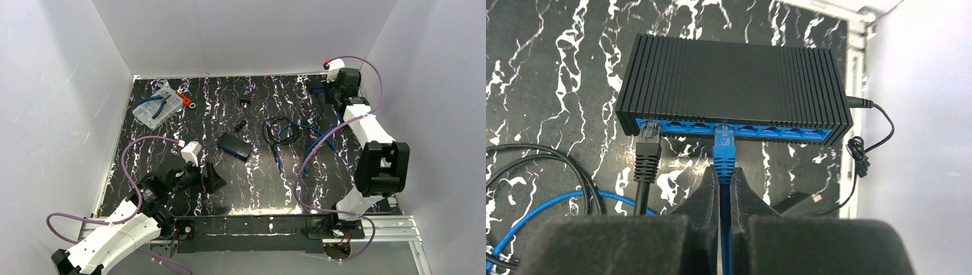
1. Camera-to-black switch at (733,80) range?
Close to 15 centimetres.
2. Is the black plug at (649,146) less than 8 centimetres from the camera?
nope
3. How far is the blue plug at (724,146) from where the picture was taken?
14 centimetres, roughly.
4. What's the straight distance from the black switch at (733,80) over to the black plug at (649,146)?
Estimated: 6 centimetres.
